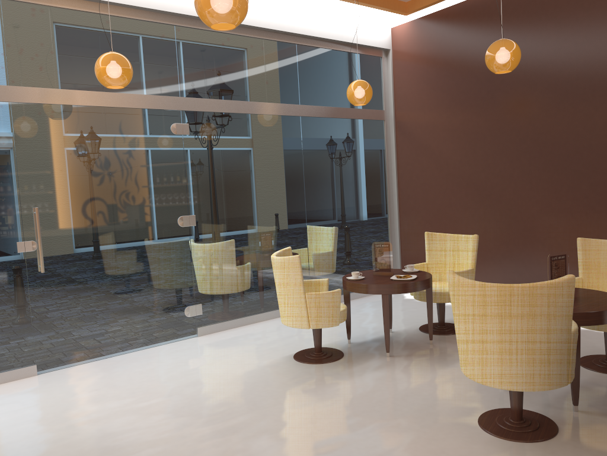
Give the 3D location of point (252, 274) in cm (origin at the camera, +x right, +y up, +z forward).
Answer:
(-61, -55, 631)

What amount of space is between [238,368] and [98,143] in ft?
8.45

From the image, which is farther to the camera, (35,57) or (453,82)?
(453,82)

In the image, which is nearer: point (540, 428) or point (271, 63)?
point (540, 428)

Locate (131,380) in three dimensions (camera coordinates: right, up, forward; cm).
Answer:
(-150, -133, 459)

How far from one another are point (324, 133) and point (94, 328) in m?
3.68

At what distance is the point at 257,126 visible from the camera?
630 centimetres

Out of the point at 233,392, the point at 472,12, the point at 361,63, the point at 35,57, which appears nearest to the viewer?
the point at 233,392

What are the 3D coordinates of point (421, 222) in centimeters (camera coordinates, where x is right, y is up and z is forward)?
(167, 7, 743)

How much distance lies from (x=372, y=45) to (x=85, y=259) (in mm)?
4741

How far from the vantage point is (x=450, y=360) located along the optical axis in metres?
4.66

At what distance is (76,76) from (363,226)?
4112 millimetres

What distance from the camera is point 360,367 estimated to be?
4588mm

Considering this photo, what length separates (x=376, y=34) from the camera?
737cm

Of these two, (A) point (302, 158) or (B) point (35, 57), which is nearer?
(B) point (35, 57)

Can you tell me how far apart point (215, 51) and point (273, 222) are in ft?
6.87

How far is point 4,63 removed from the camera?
4660 mm

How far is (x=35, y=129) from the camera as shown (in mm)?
4822

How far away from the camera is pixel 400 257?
779cm

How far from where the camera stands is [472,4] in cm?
648

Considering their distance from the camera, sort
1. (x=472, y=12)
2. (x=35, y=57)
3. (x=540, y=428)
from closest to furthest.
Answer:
1. (x=540, y=428)
2. (x=35, y=57)
3. (x=472, y=12)

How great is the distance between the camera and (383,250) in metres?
5.20

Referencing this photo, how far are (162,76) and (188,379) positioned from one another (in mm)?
3123
